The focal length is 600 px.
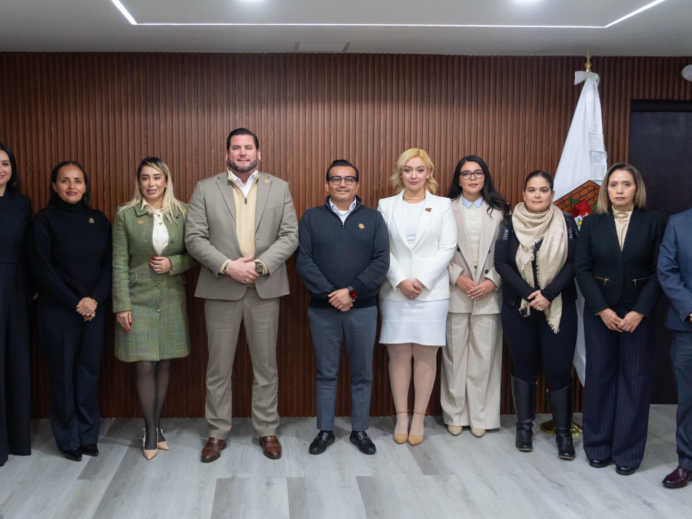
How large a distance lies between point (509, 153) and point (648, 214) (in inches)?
44.3

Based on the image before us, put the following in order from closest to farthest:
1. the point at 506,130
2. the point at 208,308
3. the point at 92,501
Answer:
the point at 92,501 → the point at 208,308 → the point at 506,130

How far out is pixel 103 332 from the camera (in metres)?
3.48

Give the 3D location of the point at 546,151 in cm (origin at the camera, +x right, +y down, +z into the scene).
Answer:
(139, -75, 433)

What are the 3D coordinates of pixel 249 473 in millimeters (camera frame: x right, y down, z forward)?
(-533, 1172, 3261)

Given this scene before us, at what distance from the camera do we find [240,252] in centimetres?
346

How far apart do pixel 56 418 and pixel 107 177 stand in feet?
5.17

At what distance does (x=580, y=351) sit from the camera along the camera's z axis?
400cm

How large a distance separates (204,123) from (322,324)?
5.23 feet

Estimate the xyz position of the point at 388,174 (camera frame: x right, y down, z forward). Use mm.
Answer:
(287, -582, 4151)

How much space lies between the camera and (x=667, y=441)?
3.92 meters

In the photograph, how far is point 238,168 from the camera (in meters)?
3.47

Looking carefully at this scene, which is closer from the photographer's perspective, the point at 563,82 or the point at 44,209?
the point at 44,209

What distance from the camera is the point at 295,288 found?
13.4 feet

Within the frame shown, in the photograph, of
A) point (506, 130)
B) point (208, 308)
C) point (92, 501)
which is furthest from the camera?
point (506, 130)

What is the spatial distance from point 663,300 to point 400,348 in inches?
83.1

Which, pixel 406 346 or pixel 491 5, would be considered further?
pixel 406 346

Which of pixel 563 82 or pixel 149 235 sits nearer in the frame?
pixel 149 235

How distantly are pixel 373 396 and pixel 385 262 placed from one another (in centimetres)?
120

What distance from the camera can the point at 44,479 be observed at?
310cm

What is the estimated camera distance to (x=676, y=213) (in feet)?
14.8

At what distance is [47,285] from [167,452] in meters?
1.21

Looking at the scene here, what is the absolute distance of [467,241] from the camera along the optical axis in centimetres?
382
